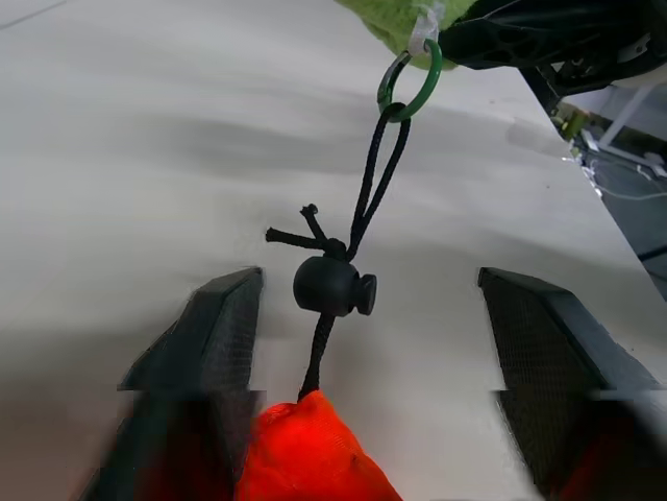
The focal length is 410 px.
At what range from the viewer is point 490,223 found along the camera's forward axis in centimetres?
21.9

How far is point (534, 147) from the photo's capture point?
1.023 feet

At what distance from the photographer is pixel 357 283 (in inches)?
4.10

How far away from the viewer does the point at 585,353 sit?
0.213ft

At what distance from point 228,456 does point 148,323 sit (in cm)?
6.6

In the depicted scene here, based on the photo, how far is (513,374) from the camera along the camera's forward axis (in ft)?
0.28

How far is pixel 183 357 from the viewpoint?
0.07m

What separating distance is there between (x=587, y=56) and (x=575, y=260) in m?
0.11

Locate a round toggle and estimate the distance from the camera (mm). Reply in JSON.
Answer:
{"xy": [332, 286], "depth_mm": 100}

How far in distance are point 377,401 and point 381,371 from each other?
0.035 ft

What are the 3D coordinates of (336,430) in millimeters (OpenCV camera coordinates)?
(1, 40, 92)

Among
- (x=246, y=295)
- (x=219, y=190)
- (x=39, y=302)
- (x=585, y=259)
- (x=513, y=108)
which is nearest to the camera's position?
(x=246, y=295)

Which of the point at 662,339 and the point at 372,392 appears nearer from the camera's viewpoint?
the point at 372,392

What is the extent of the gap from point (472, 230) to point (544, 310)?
0.14 m

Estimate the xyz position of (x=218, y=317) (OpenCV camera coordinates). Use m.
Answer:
(-0.021, 0.012, 0.073)

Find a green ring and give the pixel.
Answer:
(409,100)

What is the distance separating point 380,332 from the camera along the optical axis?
0.475 ft

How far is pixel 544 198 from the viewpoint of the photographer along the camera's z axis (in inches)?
10.18

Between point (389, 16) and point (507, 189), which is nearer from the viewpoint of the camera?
point (389, 16)
